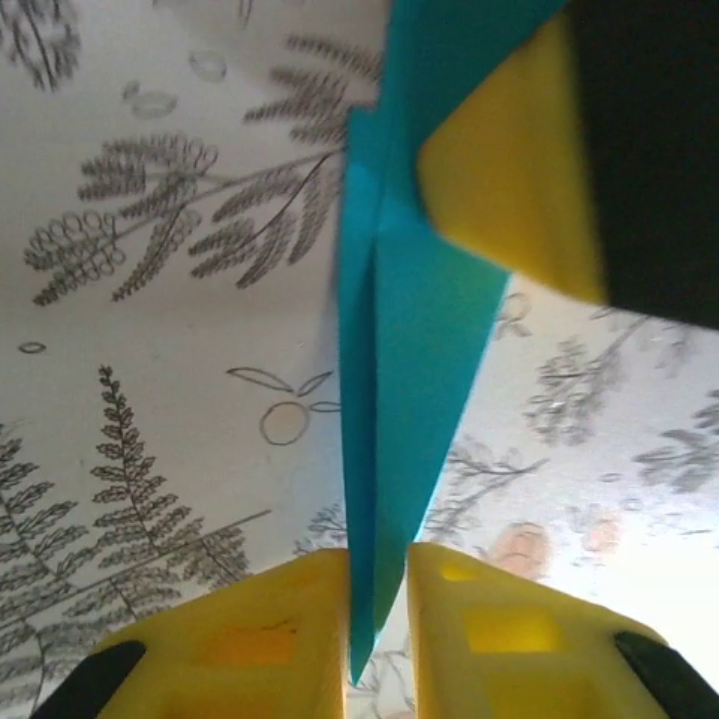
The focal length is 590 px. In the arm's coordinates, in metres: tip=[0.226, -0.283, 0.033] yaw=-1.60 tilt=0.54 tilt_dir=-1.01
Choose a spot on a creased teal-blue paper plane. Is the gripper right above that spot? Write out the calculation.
Creased teal-blue paper plane: at (418, 300)
Spot straight below the gripper: (337, 531)
Offset right in the image ≈ 0.018 m
Offset up in the image ≈ 0.043 m
Image right, in the arm's axes = (cos(yaw), sin(yaw)) = (cos(-1.60), sin(-1.60)) = (-0.029, -1.000)
Image up, in the arm's axes = (-sin(yaw), cos(yaw)) = (1.000, -0.029)
Move = offset right * image right + offset up * image up = 0.018 * (-0.029, -1.000) + 0.043 * (1.000, -0.029) = (0.042, -0.019) m
Goal = tip + move = (0.226, -0.283) + (0.042, -0.019) = (0.268, -0.302) m
Distance to move = sqrt(0.042^2 + (-0.019)^2) = 0.046 m
Lined up (within 0.02 m)? 0.046 >= 0.02, so no
